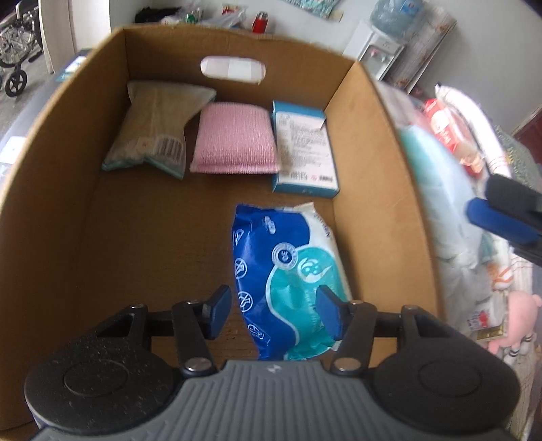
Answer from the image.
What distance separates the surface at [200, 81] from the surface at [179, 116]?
Estimated: 0.064 m.
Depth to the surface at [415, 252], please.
Its depth is about 0.163 m.
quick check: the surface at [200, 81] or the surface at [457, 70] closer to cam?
The surface at [200, 81], I think.
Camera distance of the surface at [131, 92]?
0.226 m.
